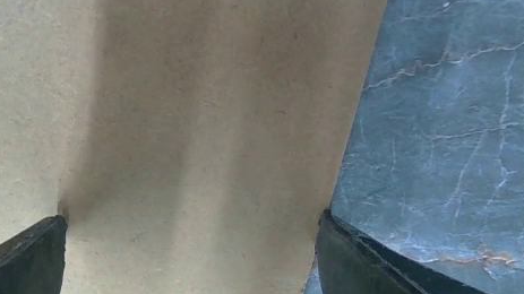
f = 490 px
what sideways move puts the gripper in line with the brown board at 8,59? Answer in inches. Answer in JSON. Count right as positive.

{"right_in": -1.8}

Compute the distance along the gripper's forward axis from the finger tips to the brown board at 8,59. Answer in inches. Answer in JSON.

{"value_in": 0.8}

